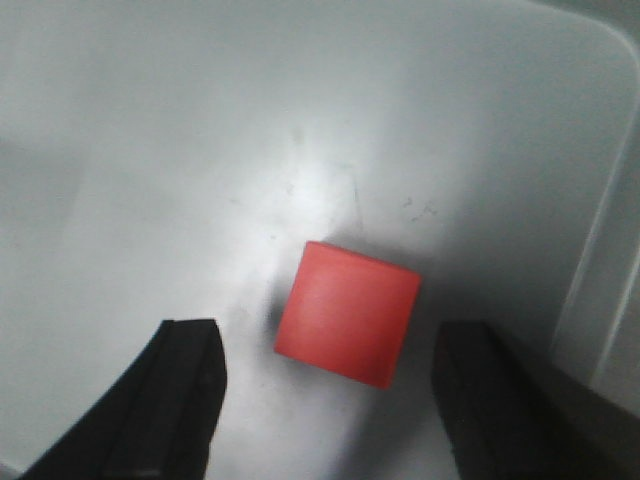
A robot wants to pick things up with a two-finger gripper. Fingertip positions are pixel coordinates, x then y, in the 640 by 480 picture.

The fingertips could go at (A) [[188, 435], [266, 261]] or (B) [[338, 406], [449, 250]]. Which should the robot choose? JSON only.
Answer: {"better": "B", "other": "slips"}

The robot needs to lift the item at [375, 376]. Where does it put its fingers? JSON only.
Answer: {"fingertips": [[269, 277], [433, 332]]}

